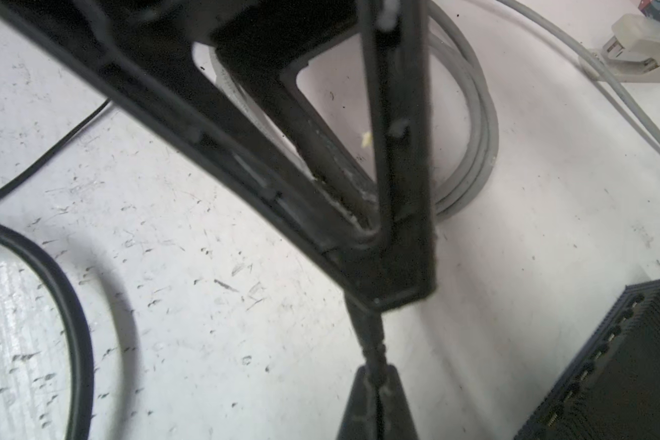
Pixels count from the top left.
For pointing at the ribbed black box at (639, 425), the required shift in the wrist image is down.
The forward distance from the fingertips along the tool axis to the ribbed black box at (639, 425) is 3 centimeters.
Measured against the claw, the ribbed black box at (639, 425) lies right.
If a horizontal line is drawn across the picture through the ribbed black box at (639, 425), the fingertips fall above it.
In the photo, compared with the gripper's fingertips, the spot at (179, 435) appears lower.
